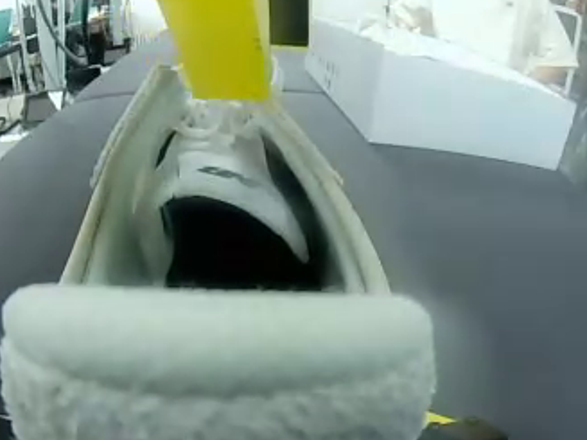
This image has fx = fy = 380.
**Question:** Compute the depth of pixel (246, 85) in camera coordinates. (in centimetres) No need to be exact. Just the number.
**Answer:** 9

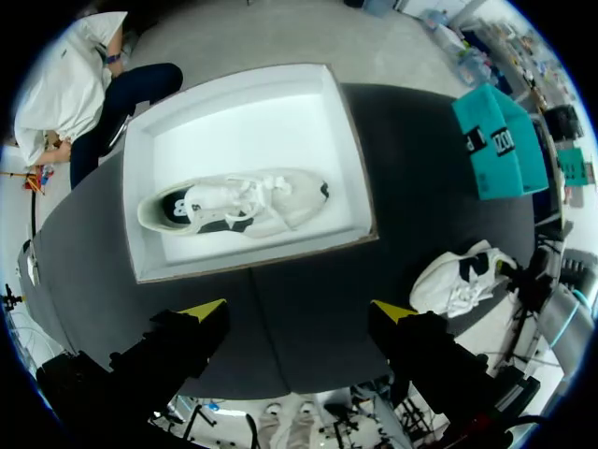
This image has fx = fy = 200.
**Question:** Compute the depth of pixel (187, 202) in camera coordinates. (in centimetres) No need to be exact. Just the number.
**Answer:** 24

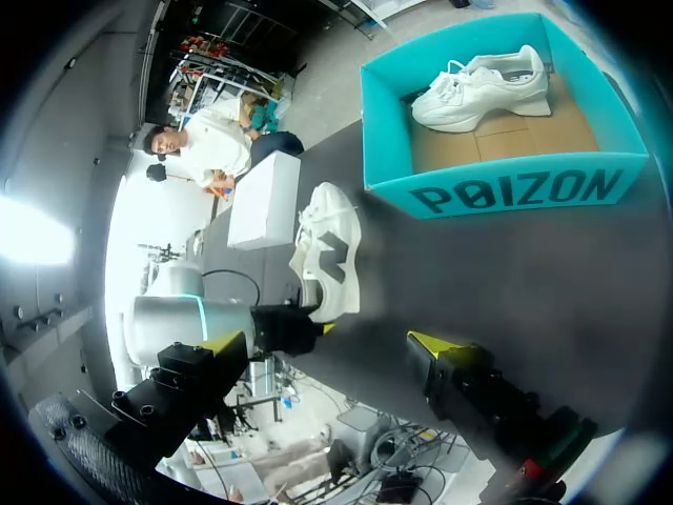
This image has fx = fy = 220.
**Question:** Compute the depth of pixel (157, 195) in camera coordinates. (in centimetres) No need to be exact. Just the number.
**Answer:** 347

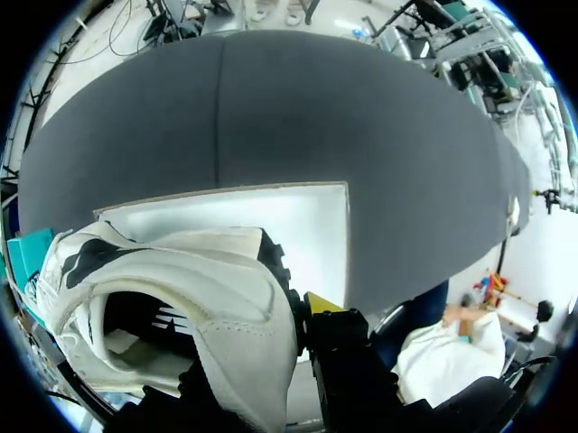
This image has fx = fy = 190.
**Question:** Compute the depth of pixel (386, 334) in camera coordinates. (in centimetres) No need to be exact. Just the number.
**Answer:** 70

